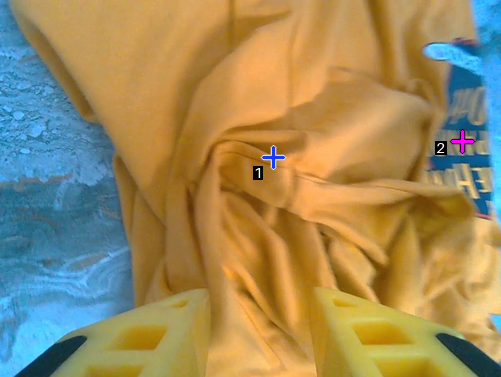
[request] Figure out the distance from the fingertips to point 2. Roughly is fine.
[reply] 257 mm
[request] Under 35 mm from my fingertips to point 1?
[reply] no
